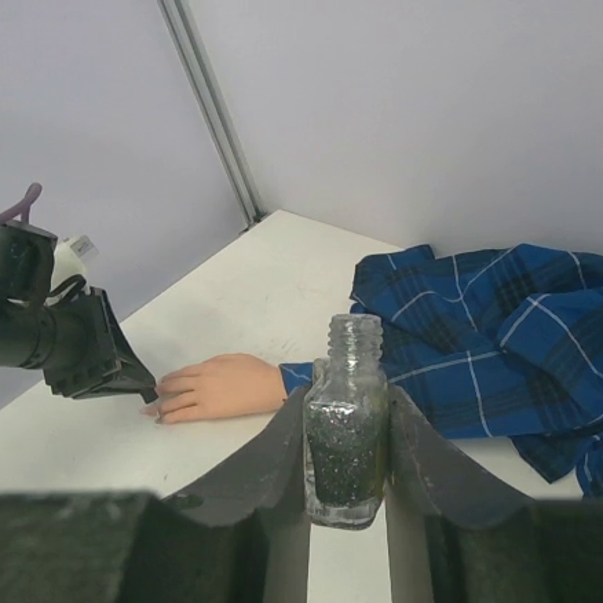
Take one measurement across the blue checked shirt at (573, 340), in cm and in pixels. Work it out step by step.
Physical span ~ 19.5 cm
Edge pixels: (572, 468), (574, 253)
Apparent span = sqrt((574 - 572)**2 + (468 - 253)**2) = 215 px
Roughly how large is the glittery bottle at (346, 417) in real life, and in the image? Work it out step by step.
Physical span ~ 4.6 cm
Edge pixels: (346, 314), (346, 527)
Apparent span = 527 - 314 = 213 px
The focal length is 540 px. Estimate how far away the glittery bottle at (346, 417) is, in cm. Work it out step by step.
Depth = focal length * physical span / apparent span = 540 * 4.6 / 213 = 11.7 cm
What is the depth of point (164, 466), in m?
0.566
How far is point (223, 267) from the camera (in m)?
0.824
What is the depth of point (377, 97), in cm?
60.4
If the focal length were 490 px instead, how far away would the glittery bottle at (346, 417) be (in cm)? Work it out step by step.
Depth = focal length * physical span / apparent span = 490 * 4.6 / 213 = 10.6 cm
